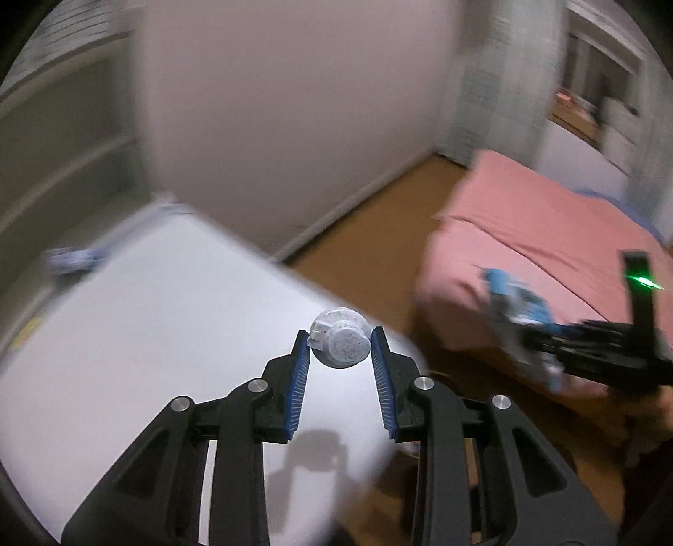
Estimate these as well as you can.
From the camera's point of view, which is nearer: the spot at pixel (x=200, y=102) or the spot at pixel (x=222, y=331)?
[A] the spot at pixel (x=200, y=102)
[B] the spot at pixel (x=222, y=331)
[B] the spot at pixel (x=222, y=331)
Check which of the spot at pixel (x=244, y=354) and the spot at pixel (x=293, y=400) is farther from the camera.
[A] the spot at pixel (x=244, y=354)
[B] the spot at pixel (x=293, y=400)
[A] the spot at pixel (x=244, y=354)
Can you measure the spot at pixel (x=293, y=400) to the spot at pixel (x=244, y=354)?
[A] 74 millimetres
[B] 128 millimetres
[B] 128 millimetres
